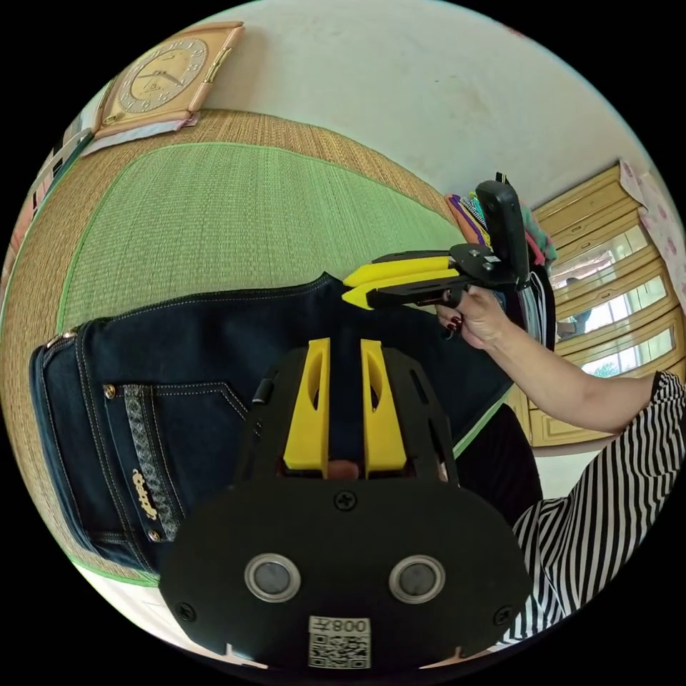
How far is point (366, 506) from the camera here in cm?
4.6

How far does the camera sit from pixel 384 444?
0.07m

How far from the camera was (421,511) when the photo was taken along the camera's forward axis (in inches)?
1.70

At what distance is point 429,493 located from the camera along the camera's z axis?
0.155ft

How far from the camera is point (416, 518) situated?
42mm

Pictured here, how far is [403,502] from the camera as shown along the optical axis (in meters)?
0.05

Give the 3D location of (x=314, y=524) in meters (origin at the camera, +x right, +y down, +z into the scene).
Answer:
(-0.009, 0.047, 0.041)

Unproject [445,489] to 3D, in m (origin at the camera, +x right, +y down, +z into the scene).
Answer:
(0.029, 0.042, 0.047)

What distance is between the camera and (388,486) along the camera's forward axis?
0.05 meters

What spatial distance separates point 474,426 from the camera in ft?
1.36

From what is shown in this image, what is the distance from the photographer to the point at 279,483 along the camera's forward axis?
50 millimetres
